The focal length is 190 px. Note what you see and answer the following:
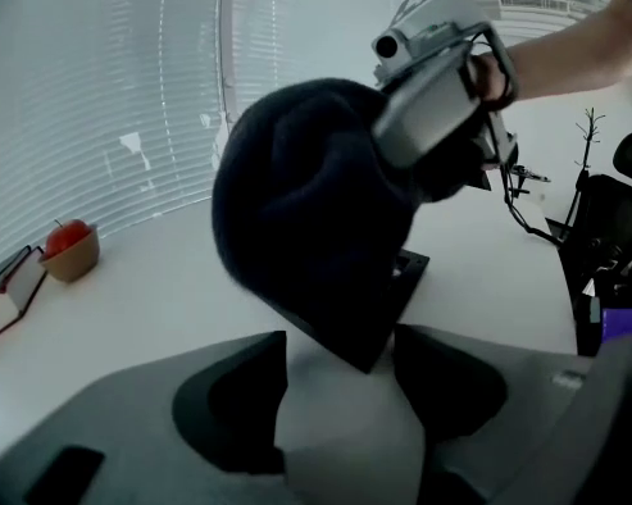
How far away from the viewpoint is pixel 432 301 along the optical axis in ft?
0.473

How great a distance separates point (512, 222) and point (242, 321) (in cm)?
43.2

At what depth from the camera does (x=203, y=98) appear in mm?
369

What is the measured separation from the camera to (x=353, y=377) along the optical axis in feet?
0.344

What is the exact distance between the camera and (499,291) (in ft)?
0.449

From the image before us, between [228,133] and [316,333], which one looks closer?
[316,333]

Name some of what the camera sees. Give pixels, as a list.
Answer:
- dark cloth (305,201)

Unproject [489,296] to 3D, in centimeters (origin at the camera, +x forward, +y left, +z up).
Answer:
(13.5, -15.5, -4.3)

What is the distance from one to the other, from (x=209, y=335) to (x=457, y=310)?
0.639 ft

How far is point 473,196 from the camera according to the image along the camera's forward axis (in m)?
0.367

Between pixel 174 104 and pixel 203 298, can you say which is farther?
pixel 174 104

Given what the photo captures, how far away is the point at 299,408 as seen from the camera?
9.2cm

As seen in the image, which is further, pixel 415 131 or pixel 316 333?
pixel 316 333

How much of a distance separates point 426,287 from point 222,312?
0.179 metres

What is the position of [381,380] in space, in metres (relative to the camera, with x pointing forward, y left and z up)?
(0.101, -0.037, -0.077)

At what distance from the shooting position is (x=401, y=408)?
8.4 cm

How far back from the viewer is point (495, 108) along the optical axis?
93mm

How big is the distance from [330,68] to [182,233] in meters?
0.724
